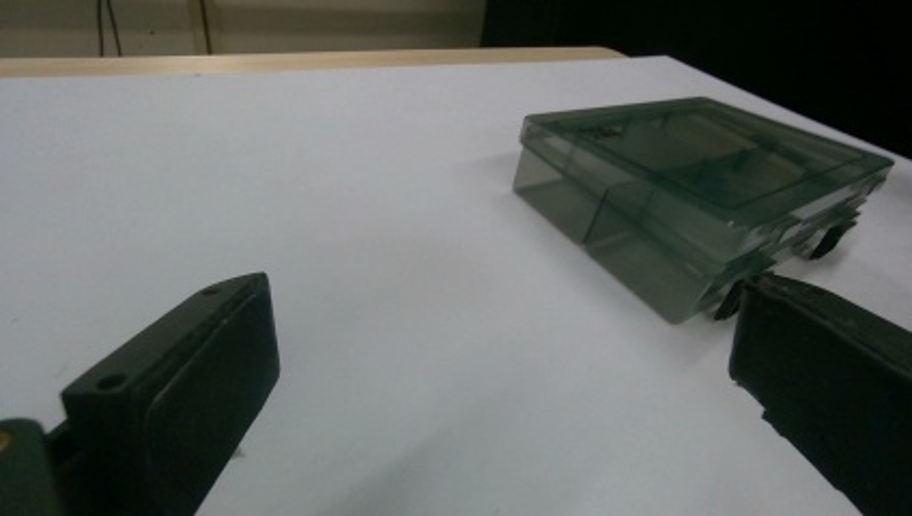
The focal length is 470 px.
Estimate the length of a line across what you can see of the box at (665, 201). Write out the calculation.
Real span ≈ 19.9 cm
Edges: (523, 154), (823, 254)
Span in pixels = √((823 − 523)² + (254 − 154)²) = 316 px
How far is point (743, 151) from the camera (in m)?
0.305
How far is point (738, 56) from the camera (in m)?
1.012
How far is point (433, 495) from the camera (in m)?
0.143
